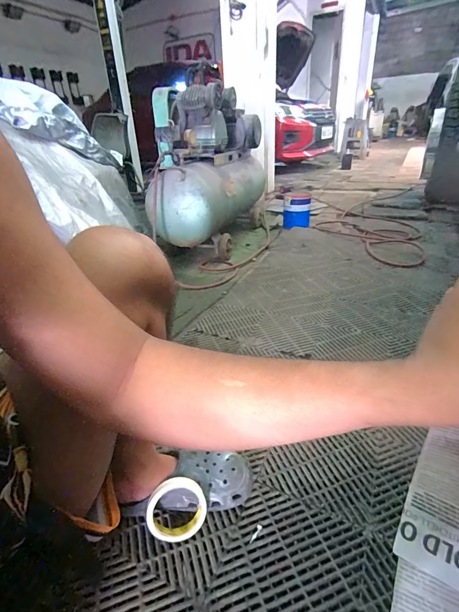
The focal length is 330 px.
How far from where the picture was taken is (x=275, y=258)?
1599mm

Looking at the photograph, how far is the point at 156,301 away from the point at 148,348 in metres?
0.11

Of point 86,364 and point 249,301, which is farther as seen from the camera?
point 249,301

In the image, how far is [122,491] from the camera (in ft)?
1.75

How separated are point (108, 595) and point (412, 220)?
7.206 ft

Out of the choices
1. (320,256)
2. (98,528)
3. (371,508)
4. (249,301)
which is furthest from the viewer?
(320,256)

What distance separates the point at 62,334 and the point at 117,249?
0.432ft

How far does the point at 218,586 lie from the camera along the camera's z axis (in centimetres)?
48.4

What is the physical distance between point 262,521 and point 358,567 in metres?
0.15

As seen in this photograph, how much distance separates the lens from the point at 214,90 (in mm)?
1315

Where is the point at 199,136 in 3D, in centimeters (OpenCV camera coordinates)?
(-13.2, -75.0, 144.5)

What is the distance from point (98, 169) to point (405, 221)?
172.4 cm

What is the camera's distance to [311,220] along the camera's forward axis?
2.14 meters

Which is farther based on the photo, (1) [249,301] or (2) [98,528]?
(1) [249,301]

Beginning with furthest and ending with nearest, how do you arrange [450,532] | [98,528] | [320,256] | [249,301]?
[320,256] → [249,301] → [98,528] → [450,532]

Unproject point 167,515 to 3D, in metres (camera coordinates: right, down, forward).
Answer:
(-0.107, 0.365, 0.569)

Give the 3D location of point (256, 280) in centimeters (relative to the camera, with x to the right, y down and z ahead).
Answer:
(11.6, -10.9, 140.8)

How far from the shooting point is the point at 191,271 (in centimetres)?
148.4

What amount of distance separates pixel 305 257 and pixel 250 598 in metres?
1.36

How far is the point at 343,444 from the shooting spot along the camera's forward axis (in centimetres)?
67.7

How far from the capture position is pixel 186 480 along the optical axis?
547 millimetres

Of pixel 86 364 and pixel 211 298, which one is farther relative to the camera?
pixel 211 298

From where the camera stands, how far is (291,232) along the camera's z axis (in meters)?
1.89
